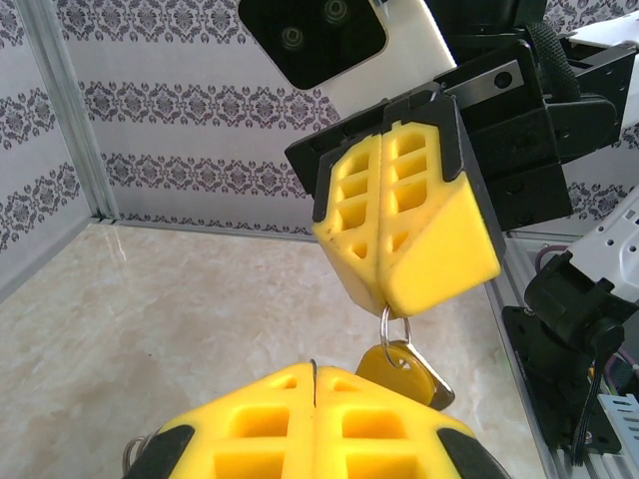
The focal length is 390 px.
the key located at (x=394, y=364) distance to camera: 0.107 m.
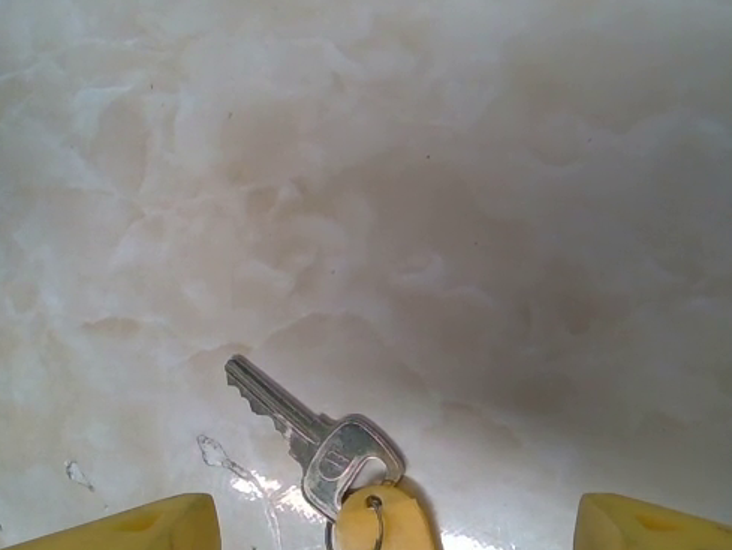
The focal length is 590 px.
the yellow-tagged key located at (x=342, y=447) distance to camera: 0.139 m.
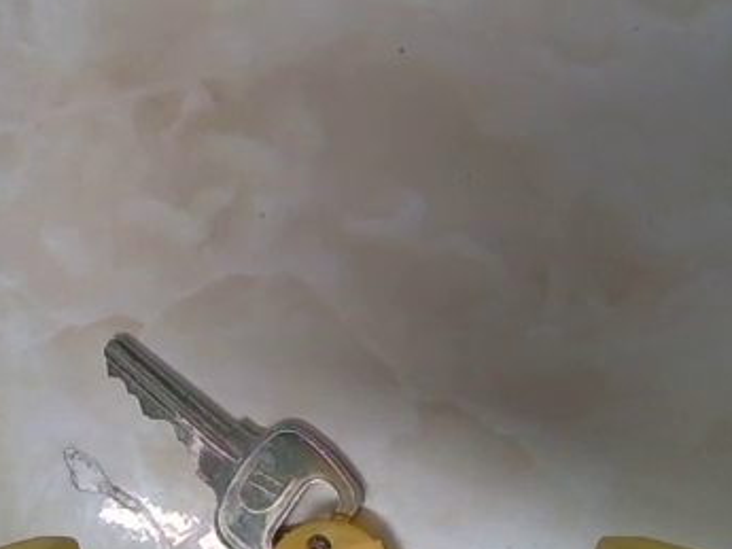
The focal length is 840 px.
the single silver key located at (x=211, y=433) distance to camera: 0.143 m.
